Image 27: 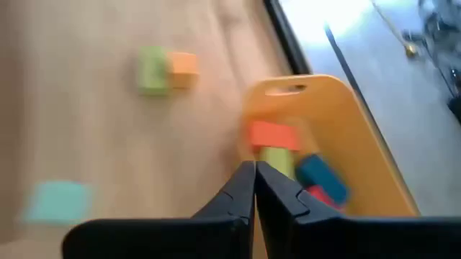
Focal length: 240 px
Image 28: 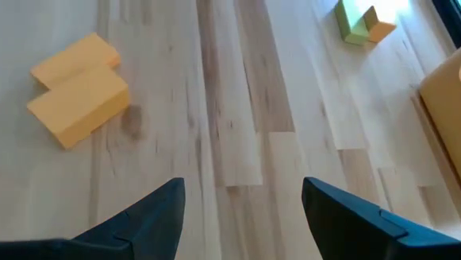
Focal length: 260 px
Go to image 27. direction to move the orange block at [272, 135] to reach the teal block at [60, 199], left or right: left
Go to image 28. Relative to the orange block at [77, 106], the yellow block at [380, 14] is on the right in the image.
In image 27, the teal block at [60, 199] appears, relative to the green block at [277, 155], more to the left.
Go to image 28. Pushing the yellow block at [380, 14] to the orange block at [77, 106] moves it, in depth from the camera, closer
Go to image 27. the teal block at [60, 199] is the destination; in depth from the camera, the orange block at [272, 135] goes closer
